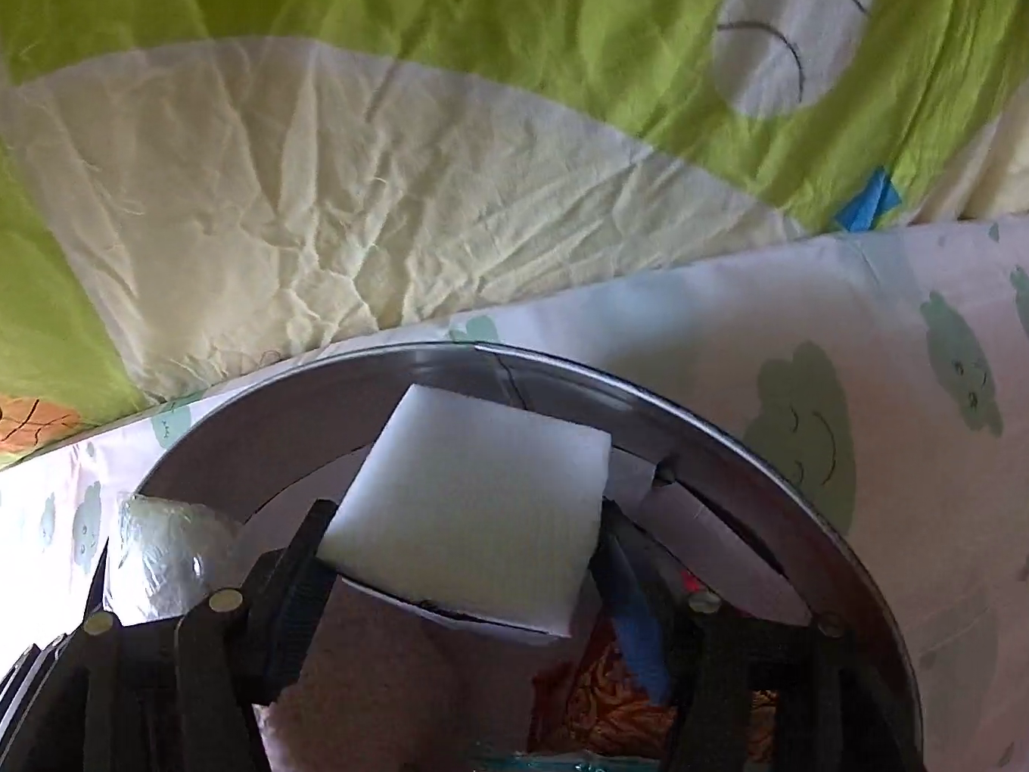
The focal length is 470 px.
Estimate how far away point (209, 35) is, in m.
0.081
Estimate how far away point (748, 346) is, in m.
0.149
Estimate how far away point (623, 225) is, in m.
0.161
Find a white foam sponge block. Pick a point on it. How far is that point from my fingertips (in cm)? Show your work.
Where the fingertips would meet: at (465, 516), depth ~ 12.9 cm
White foam sponge block: at (471, 507), depth ~ 10.1 cm
Ahead = object depth - fingertip depth = 10.1 - 12.9 = -2.8 cm
Right of the fingertips ~ 0.1 cm
Down from the fingertips ~ -1.0 cm
Distance = sqrt(ahead**2 + right**2 + down**2) = sqrt((-2.8)**2 + 0.1**2 + (-1.0)**2) = 3.0 cm
